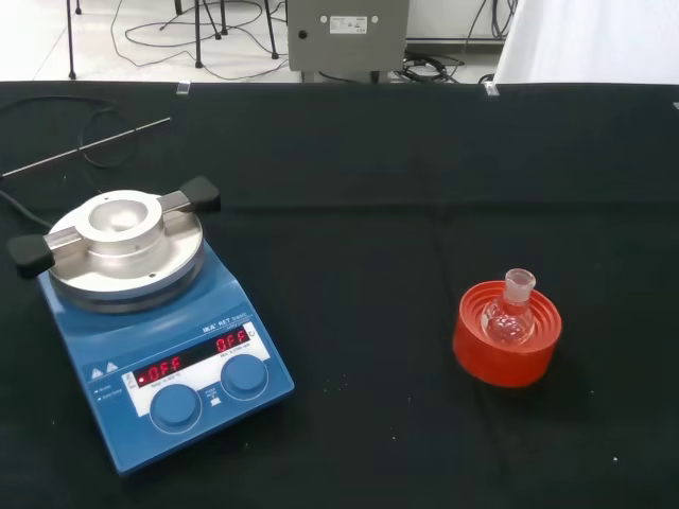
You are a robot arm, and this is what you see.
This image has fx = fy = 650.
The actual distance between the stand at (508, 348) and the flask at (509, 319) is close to 3 cm.
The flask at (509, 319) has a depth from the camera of 61 cm.
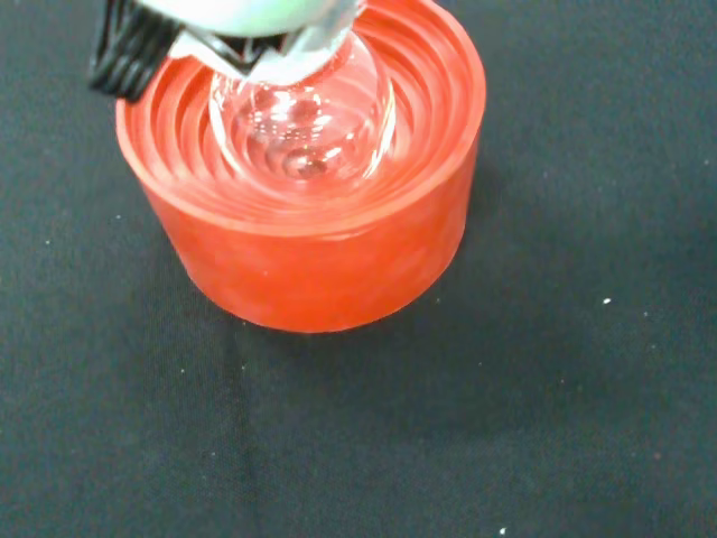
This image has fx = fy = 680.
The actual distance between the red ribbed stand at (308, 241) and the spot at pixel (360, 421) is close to 5 cm.
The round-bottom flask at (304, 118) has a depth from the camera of 17 cm.
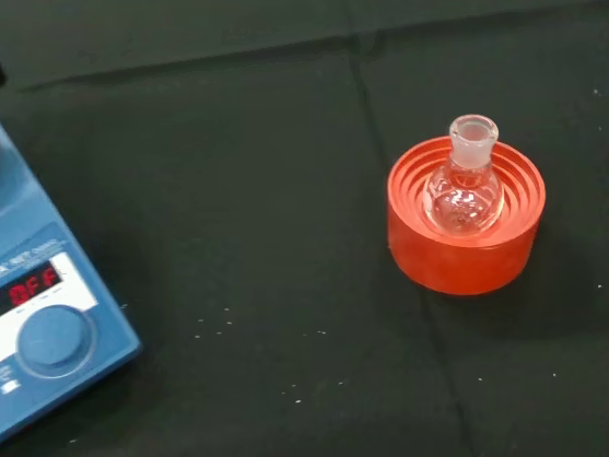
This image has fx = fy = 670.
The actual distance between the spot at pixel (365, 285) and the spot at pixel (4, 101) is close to 36 cm.
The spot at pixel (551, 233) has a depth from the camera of 45 cm.
